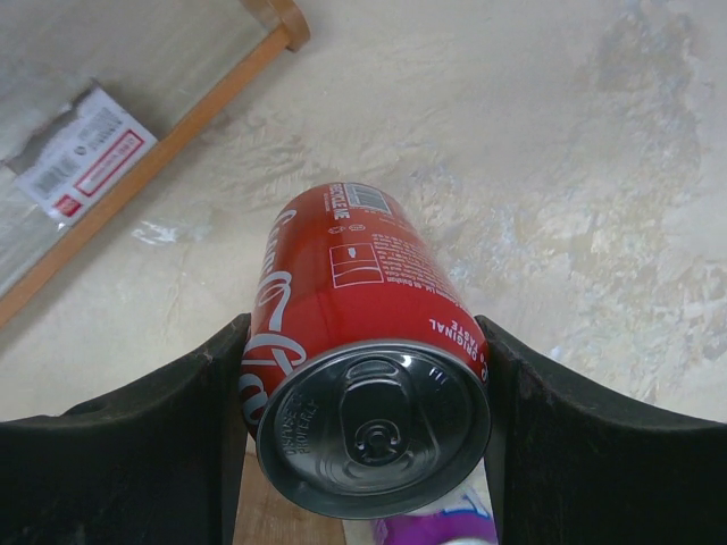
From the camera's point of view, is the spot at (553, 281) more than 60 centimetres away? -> No.
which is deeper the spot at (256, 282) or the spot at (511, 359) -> The spot at (256, 282).
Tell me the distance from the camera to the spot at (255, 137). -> 26.8 centimetres.
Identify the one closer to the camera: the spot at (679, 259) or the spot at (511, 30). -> The spot at (511, 30).
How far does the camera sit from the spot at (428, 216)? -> 29.5 centimetres.
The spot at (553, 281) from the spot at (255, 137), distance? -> 22.5 centimetres.
